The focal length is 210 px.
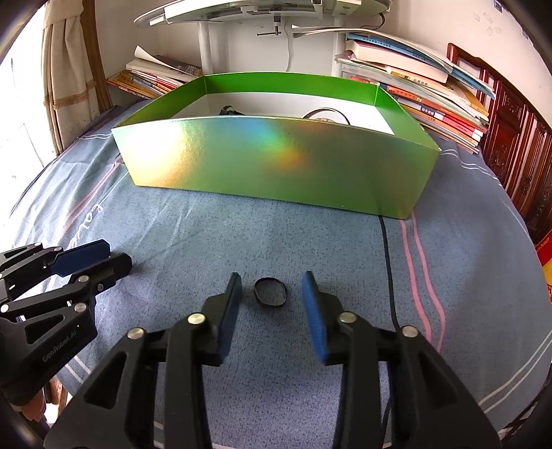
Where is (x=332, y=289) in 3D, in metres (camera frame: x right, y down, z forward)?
(0.038, 0.042, 0.128)

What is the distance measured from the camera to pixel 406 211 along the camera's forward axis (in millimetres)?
154

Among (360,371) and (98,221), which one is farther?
(98,221)

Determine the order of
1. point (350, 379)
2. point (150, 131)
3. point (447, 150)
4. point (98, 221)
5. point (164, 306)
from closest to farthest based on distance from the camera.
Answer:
point (350, 379) → point (164, 306) → point (150, 131) → point (98, 221) → point (447, 150)

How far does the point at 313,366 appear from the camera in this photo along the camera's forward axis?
0.315 feet

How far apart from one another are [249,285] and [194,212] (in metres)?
0.08

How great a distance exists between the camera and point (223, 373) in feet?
0.31

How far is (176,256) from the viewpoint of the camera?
146mm

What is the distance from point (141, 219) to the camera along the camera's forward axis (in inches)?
6.72

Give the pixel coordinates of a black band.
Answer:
(270, 292)

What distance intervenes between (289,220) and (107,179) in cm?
24.6

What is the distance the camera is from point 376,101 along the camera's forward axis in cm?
24.8

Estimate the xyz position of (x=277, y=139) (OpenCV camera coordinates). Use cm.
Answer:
(0.3, -5.6, 13.3)

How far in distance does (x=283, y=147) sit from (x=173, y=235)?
0.11 m

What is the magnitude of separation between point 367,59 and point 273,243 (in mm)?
327

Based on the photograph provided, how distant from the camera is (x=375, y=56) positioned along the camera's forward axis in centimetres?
23.0

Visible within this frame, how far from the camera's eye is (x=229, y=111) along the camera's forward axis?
25.2cm

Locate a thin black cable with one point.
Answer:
(388, 269)

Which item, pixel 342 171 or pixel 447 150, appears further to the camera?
pixel 447 150
